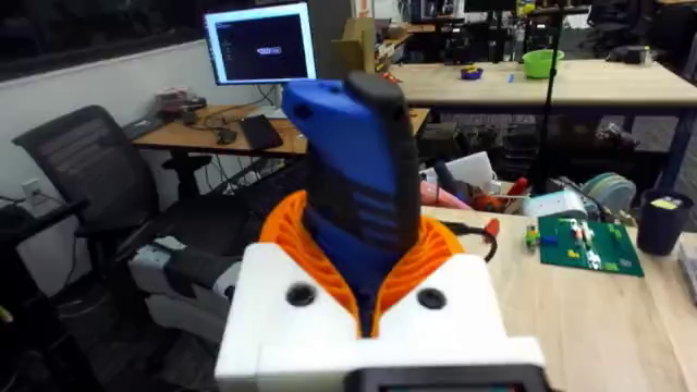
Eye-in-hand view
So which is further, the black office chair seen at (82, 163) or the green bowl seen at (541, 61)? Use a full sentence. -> For the black office chair seen at (82, 163) versus the green bowl seen at (541, 61), the deeper object is the green bowl.
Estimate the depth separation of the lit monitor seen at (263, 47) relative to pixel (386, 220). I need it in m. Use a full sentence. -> From the camera, the lit monitor seen at (263, 47) is more distant than pixel (386, 220) by 1.81 metres.
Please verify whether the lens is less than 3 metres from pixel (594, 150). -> Yes
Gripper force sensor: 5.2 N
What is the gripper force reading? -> The gripper force sensor reads 5.2 N.
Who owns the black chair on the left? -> Can't tell from the photo
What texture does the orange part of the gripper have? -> Ridged
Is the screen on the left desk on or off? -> The screen on the left desk is on.
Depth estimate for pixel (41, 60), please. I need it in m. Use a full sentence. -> Pixel (41, 60) has a depth from the camera of 1.93 metres.
